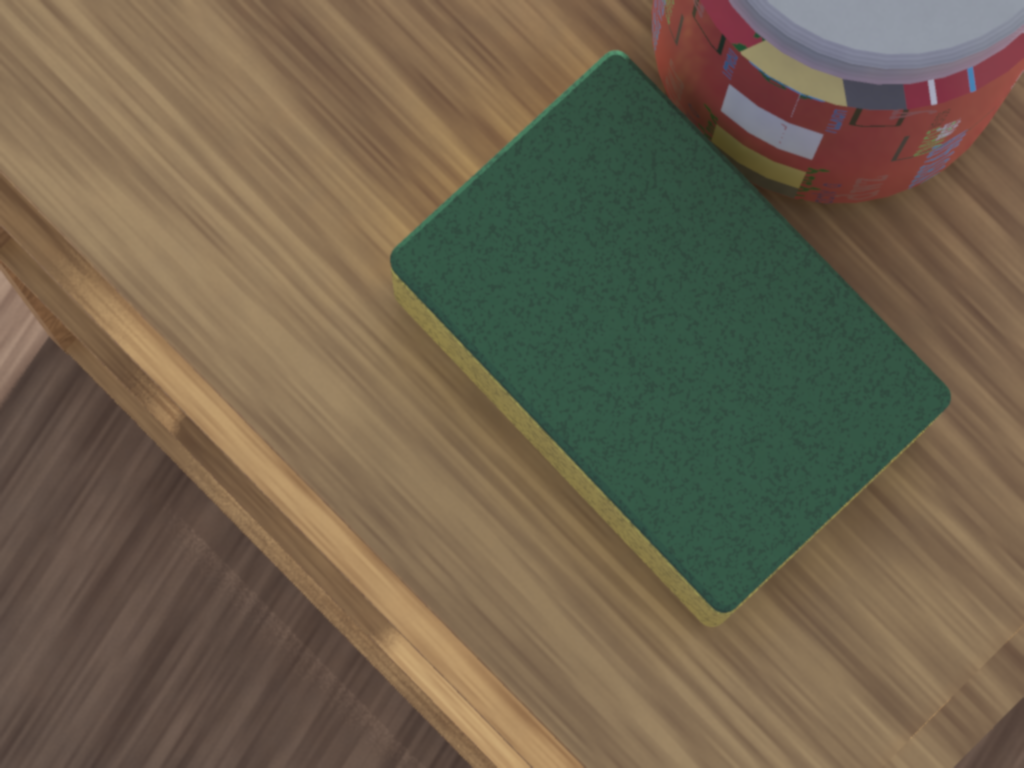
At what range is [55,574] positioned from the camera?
48.21 inches

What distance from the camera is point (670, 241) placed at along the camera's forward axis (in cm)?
63.7

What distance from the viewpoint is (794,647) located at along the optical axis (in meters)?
0.665

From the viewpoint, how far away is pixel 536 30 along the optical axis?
682mm

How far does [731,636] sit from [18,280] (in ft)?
1.571

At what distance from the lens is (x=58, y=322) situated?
1.184 meters

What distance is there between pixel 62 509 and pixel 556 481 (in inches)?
22.99

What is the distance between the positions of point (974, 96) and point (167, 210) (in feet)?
0.542

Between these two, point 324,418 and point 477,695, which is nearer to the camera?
point 324,418

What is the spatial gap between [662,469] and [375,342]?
0.235 feet

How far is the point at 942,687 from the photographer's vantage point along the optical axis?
66.4 centimetres

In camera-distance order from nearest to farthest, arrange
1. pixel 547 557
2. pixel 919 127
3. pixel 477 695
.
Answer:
pixel 919 127, pixel 547 557, pixel 477 695

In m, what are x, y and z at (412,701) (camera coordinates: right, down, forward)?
(-0.034, 0.110, 1.210)

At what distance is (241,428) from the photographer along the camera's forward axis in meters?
0.854

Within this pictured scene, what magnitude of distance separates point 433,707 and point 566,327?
59.0cm

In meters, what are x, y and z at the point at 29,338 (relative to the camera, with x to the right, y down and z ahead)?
(-0.170, -0.016, 1.237)

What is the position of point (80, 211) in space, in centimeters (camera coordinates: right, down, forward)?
(-8.3, -3.3, 67.5)

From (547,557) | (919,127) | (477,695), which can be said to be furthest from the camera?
(477,695)

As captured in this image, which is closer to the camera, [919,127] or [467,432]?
[919,127]

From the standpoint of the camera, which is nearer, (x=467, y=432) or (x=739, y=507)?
(x=739, y=507)

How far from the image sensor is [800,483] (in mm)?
630

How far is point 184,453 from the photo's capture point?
1.222 meters

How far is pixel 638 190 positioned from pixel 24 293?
508mm
